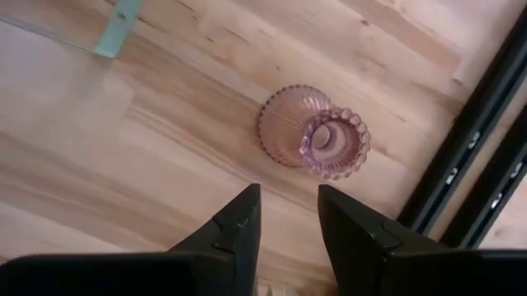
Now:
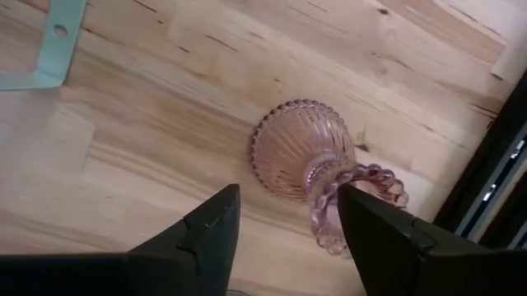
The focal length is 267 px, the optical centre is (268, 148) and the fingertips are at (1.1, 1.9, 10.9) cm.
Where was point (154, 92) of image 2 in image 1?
[183, 69]
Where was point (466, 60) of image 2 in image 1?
[431, 65]
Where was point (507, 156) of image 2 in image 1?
[465, 145]
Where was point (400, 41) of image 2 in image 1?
[377, 46]
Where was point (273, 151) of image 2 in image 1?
[276, 127]
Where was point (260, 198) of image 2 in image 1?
[263, 167]
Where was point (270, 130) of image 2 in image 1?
[273, 107]
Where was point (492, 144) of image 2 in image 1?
[454, 134]
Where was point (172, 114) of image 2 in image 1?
[195, 88]
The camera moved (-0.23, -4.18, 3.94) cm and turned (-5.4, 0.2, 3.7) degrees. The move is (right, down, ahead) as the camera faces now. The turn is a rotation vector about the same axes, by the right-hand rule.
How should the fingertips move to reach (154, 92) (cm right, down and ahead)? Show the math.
Match in image 1: (183, 69)
Lens distortion: small
Corrected for the turn = (183, 69) rotated by (5.4, -0.2, -3.7) degrees = (173, 47)
Parallax in y = 47 - 92 = -45 px
Pixels from centre = 47 - 148 = -101 px
Depth = (focal length · move down - pixels from centre · move ahead) / parallax = (267 · (-4.18) - (-101) · 3.94) / (-45) = (-1116.06 - (-397.94)) / (-45) = -718.12 / (-45) = 16.0 cm
Right of the camera = (x - centre x) · depth / focal length = (154 - 268) · 16.0 / 267 = -6.8 cm
Down from the camera = (y - centre y) · depth / focal length = (92 - 148) · 16.0 / 267 = -3.4 cm
Offset = (right, down, depth) - fingertips = (-6.8, -3.4, 16.0) - (1.1, 1.9, 10.9) = (-7.9, -5.3, 5.1) cm
Between the fingers? no
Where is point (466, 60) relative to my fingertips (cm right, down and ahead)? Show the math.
Match in image 1: (431, 65)
Lens distortion: small
Corrected for the turn = (431, 65) rotated by (5.4, -0.2, -3.7) degrees = (429, 26)
Parallax in x = 429 - 466 = -37 px
Pixels from centre = 429 - 268 = 161 px
Depth = (focal length · move right - pixels from centre · move ahead) / parallax = (267 · (-0.23) - 161 · 3.94) / (-37) = (-61.41 - 634.34) / (-37) = -695.75 / (-37) = 18.8 cm
Right of the camera ≈ 14.1 cm
Down from the camera ≈ -6.3 cm
Offset = (right, down, depth) - fingertips = (14.1, -6.3, 18.8) - (1.1, 1.9, 10.9) = (13.0, -8.2, 7.9) cm
Between the fingers? no
